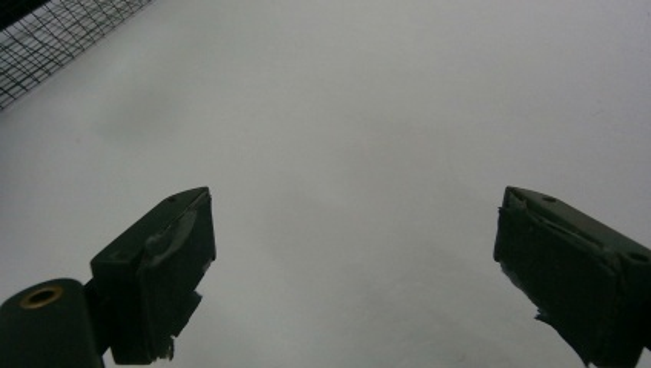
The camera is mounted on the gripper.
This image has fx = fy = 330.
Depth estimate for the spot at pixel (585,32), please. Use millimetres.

232mm

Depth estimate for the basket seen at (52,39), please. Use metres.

0.324m

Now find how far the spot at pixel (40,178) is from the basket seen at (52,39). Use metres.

0.167m

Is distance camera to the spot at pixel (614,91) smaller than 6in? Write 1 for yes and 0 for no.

0

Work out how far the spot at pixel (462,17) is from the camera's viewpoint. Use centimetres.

26.3cm

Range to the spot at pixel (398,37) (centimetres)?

26.2cm

